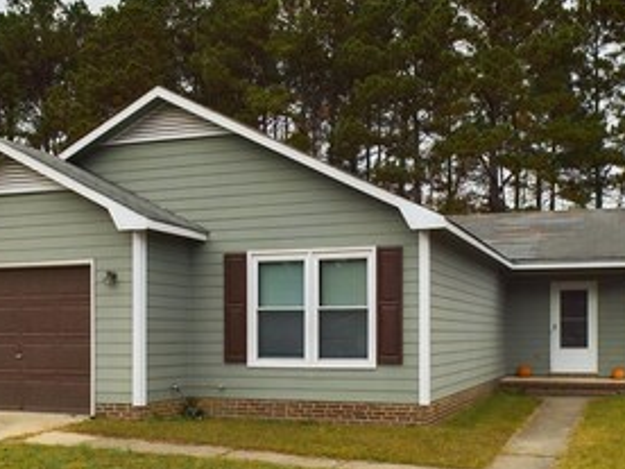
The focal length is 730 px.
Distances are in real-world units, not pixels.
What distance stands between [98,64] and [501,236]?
19.9 meters

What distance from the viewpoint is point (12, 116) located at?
3644 centimetres

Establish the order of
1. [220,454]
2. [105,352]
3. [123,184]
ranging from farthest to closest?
[123,184], [105,352], [220,454]

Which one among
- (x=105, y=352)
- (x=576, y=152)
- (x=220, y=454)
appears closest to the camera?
(x=220, y=454)

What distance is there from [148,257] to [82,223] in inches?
41.4

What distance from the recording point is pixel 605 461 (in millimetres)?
7293

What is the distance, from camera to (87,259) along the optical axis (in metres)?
10.4

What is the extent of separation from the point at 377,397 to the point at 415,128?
19446mm

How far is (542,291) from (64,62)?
2788 cm

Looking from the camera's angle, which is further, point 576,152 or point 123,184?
point 576,152

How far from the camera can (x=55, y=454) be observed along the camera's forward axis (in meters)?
7.66

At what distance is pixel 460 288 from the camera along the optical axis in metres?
11.7

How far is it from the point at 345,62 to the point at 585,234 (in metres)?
13.0

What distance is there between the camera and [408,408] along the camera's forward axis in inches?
387

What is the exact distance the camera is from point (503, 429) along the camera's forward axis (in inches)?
382

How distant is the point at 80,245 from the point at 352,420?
4.48 meters

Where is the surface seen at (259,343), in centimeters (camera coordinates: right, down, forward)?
(-77, 163, 1079)

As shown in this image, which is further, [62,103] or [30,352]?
[62,103]

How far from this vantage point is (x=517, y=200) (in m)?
28.8

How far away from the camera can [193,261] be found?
11.3m

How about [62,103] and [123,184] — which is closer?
[123,184]

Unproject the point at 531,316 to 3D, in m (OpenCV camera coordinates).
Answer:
(4.83, 1.80, 15.76)

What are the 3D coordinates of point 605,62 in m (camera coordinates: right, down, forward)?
(10.78, -6.20, 27.27)
